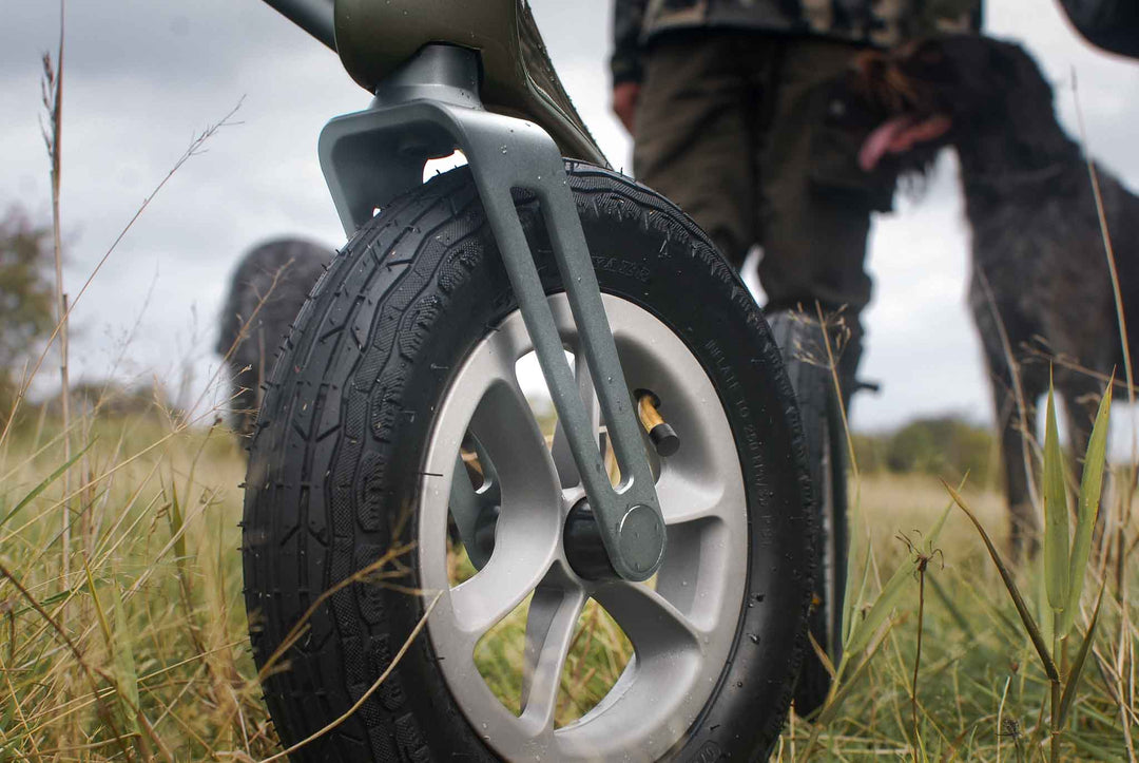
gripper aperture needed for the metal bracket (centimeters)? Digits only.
11.4

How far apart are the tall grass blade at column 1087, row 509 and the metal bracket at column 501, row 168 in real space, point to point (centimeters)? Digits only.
33.8

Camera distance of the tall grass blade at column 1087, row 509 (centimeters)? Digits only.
77.3

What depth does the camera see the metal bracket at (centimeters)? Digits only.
73.6

